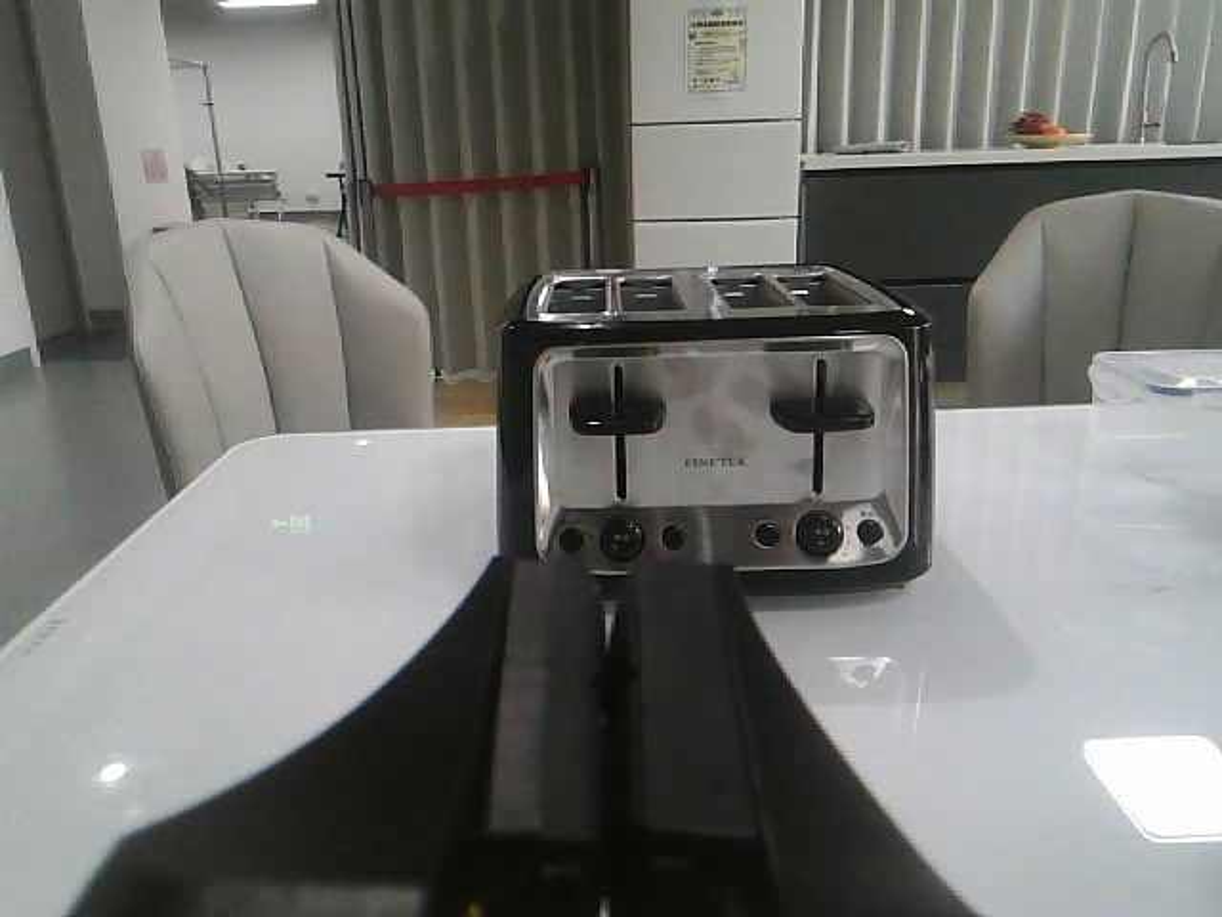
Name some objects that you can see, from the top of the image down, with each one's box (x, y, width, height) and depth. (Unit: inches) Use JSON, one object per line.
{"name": "beige chair", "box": [968, 191, 254, 214], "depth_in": 66.8}
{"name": "beige chair", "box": [126, 220, 307, 273], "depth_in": 58.9}
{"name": "silver black toaster", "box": [498, 266, 434, 322], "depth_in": 21.0}
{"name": "clear plastic container", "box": [1088, 350, 134, 149], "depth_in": 29.9}

